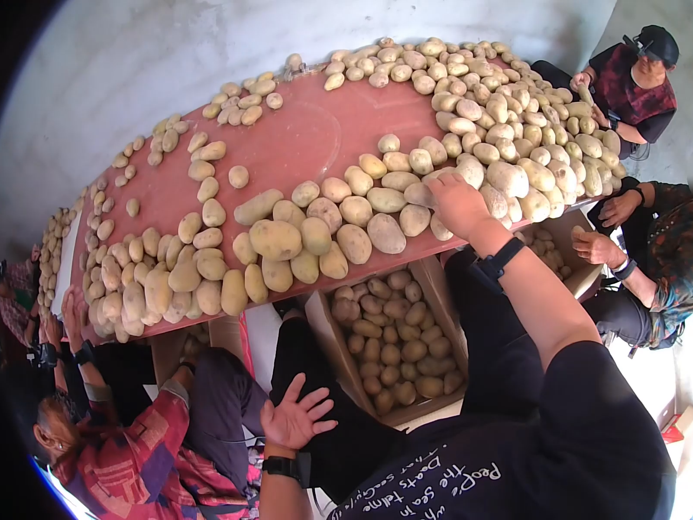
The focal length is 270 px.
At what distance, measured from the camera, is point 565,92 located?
20.07 inches

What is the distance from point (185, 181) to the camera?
24.95 inches

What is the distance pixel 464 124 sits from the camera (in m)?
0.53

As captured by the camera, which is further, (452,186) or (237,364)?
(237,364)

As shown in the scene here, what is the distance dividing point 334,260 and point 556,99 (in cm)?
83.3

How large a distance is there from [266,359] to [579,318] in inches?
35.55

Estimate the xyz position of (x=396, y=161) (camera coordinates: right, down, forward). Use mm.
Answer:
(100, -207, 527)

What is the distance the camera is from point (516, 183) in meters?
0.42

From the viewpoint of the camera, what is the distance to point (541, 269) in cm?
28.6

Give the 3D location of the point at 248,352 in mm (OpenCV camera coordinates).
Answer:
(-350, 318, 843)

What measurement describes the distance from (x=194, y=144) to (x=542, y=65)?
1.44 m

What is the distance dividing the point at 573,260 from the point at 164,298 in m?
1.25

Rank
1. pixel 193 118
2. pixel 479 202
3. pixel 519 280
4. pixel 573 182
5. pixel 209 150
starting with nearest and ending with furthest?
pixel 519 280, pixel 479 202, pixel 573 182, pixel 209 150, pixel 193 118

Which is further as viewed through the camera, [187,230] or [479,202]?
[187,230]

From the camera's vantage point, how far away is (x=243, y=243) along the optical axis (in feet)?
1.65

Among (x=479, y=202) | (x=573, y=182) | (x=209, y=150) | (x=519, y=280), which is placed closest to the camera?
(x=519, y=280)

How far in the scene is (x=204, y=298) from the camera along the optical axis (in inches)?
18.02

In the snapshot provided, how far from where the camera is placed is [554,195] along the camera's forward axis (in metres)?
0.45

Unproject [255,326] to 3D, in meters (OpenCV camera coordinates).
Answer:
(-0.333, 0.237, 0.903)

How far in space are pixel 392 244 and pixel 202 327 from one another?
31.09 inches

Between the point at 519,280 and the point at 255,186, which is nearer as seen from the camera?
the point at 519,280

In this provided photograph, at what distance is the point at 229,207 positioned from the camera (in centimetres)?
58.9

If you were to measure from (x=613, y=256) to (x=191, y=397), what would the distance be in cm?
104.3
